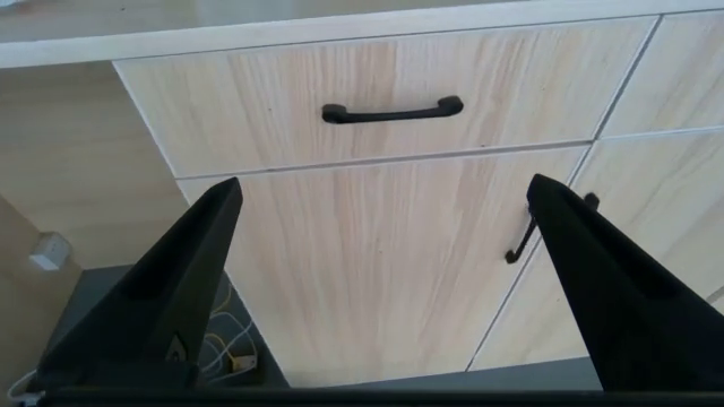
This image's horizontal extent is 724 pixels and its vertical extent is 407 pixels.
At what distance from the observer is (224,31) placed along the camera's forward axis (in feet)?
0.951

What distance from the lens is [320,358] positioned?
0.867 meters

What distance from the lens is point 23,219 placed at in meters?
1.055

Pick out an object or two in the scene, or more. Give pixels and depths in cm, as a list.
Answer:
- drawer handle (390,115): 35.9 cm

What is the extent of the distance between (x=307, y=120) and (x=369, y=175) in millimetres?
109

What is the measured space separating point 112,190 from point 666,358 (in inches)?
47.11

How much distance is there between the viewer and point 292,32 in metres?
0.296

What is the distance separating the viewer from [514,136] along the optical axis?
1.402ft

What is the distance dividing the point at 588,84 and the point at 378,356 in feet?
2.529

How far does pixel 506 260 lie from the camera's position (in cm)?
65.5

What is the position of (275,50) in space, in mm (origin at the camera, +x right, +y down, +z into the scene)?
(-70, -124, 303)

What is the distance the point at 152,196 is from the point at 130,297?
1107 millimetres

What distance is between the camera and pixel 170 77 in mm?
306

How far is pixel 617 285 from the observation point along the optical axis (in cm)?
8.0

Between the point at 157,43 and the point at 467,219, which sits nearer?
the point at 157,43

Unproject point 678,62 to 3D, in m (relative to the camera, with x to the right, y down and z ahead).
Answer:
(0.338, -0.149, 0.396)

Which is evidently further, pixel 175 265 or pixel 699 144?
pixel 699 144

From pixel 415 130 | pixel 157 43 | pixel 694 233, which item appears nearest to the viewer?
pixel 157 43
